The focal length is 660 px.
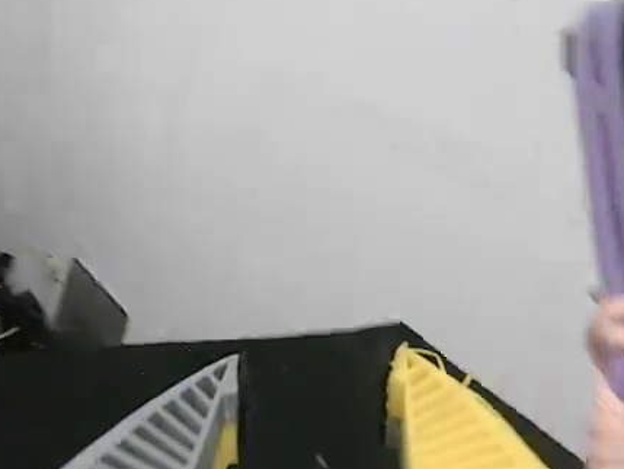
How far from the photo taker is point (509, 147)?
724mm

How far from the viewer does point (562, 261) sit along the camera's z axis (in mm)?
685

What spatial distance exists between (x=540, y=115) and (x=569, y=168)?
6.5 centimetres

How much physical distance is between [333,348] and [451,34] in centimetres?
39.1

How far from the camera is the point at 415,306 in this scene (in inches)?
32.24

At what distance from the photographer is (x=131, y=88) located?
1.338 metres

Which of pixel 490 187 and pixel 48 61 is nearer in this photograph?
pixel 490 187

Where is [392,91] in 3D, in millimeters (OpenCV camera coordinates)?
(103, -184, 843)

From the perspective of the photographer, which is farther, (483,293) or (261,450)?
(483,293)

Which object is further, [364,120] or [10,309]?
[10,309]

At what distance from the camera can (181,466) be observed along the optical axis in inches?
3.81

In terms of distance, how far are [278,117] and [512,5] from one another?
1.310 feet

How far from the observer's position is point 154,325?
4.157 ft

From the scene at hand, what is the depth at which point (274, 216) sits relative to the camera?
39.90 inches

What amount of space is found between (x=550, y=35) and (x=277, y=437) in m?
0.486

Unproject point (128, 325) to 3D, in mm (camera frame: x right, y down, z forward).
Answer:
(-372, 184, 1338)

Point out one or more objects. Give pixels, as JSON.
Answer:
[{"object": "strap", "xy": [613, 152]}]

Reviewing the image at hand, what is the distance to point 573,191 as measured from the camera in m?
0.675
